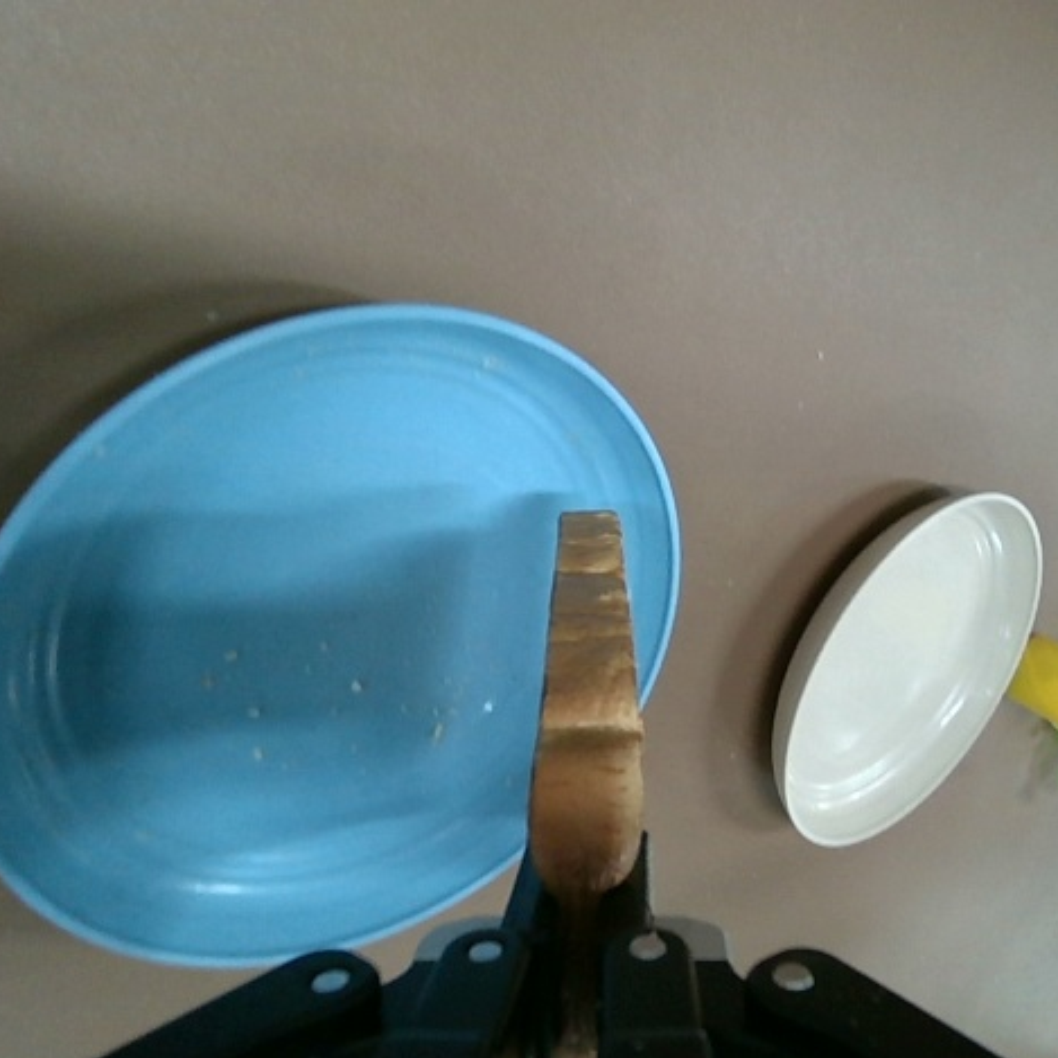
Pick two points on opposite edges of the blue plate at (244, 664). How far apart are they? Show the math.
Physical span ≈ 19.4 cm
Edge pixels: (71, 928), (541, 336)
Apparent span = √((541 - 71)² + (928 - 336)²) = 756 px
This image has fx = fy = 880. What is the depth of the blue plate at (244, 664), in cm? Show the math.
Distance = focal length · physical span / apparent span = 880 · 19.4 / 756 = 22.6 cm
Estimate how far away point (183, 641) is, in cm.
22.5
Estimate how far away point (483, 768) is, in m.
0.31
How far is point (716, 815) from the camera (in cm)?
43.3
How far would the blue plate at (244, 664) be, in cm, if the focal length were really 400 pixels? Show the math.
Distance = focal length · physical span / apparent span = 400 · 19.4 / 756 = 10.3 cm
